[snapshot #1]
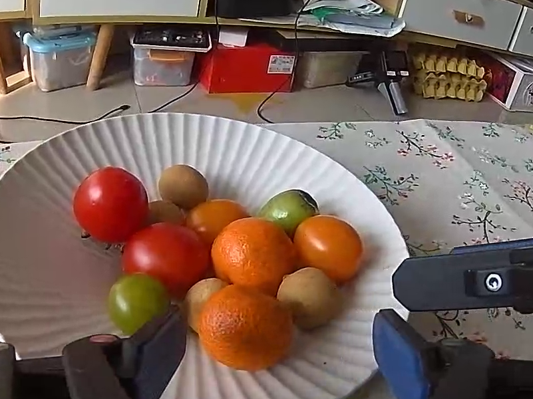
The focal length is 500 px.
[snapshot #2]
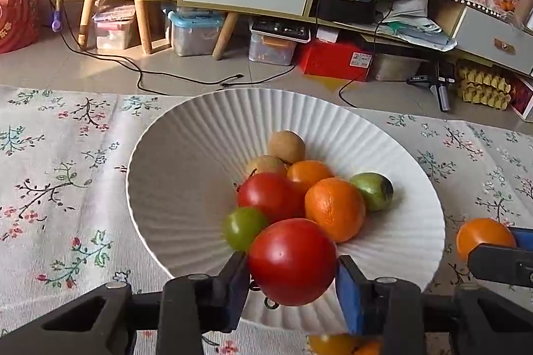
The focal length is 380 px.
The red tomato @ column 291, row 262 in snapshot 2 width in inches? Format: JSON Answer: {"estimate_in": 1.3}
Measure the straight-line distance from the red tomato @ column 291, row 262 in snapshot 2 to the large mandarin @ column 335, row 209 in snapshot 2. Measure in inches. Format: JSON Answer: {"estimate_in": 3.7}
